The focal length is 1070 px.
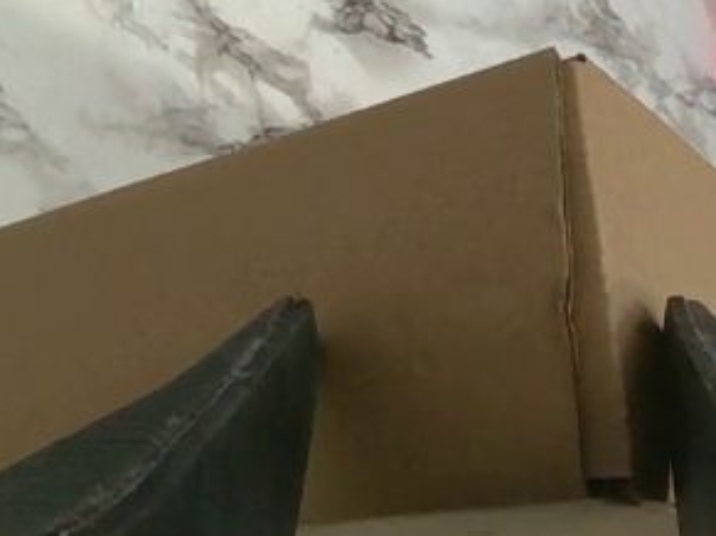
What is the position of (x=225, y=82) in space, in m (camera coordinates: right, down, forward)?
(-0.041, -0.059, 0.348)

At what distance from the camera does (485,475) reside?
0.426 feet

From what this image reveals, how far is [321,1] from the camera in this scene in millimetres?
389

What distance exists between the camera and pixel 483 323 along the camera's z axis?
13.6cm

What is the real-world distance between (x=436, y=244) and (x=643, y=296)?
0.094ft

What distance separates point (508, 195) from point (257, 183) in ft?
0.152

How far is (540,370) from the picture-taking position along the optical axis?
0.425 feet

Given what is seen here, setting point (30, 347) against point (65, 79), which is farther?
point (65, 79)

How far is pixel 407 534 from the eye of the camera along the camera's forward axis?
5.83 inches

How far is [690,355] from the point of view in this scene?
11.6 cm

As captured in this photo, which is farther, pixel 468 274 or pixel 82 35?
pixel 82 35

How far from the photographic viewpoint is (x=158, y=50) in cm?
32.7

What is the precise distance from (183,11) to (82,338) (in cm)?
17.7

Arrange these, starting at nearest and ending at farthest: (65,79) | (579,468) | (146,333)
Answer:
(579,468)
(146,333)
(65,79)

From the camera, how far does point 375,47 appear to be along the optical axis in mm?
411

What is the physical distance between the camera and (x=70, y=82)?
30.3 cm

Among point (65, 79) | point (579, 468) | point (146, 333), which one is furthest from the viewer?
point (65, 79)

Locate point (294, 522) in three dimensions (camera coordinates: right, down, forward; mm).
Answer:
(-7, 31, 135)

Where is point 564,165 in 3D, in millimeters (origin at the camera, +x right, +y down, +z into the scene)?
(27, -13, 137)

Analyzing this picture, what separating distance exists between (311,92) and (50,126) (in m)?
0.107

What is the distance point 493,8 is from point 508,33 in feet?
0.050

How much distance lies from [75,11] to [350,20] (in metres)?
0.123
